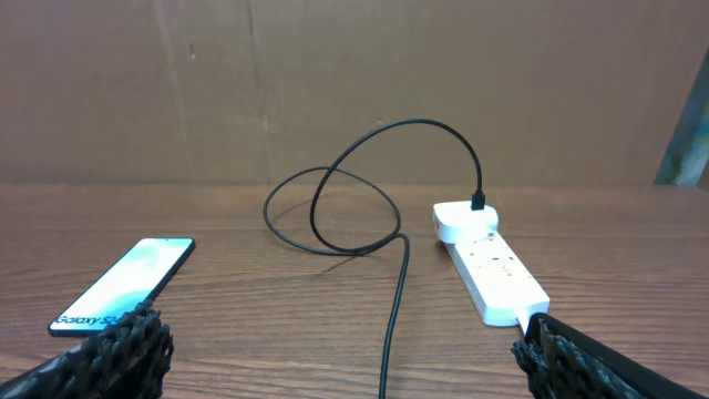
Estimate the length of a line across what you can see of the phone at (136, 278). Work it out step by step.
True size ≈ 15.7 cm
Edges: (75, 336), (181, 237)
Size in the image = √((181 - 75)² + (336 - 237)²) = 145 px
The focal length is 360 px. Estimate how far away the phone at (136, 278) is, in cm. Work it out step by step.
Depth = focal length × true size / size in the image = 360 × 15.7 / 145 = 39.0 cm
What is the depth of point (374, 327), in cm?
33.5
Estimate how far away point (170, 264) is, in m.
0.417
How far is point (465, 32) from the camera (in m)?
0.520
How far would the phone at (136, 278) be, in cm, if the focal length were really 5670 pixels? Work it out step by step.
Depth = focal length × true size / size in the image = 5670 × 15.7 / 145 = 613.9 cm
